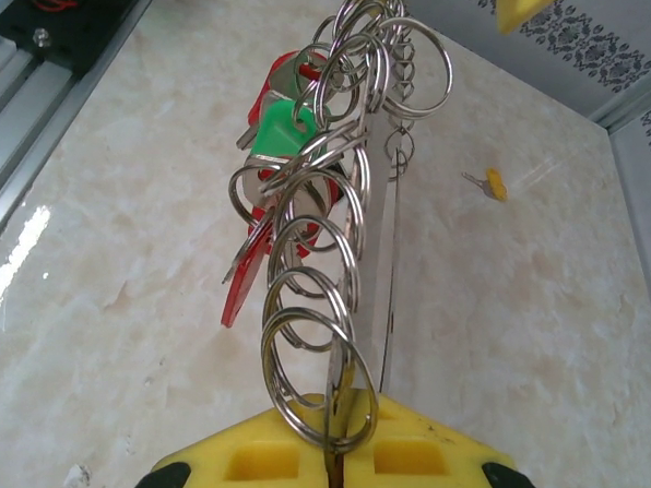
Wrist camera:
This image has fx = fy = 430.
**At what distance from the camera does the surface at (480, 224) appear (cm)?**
49.4 cm

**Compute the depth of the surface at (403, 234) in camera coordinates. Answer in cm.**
43.8 cm

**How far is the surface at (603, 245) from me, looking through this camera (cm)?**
58.2 cm

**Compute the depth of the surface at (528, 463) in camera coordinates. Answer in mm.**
377 mm

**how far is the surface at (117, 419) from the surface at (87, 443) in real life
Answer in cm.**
2.0 cm

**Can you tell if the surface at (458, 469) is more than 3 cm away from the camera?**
Yes

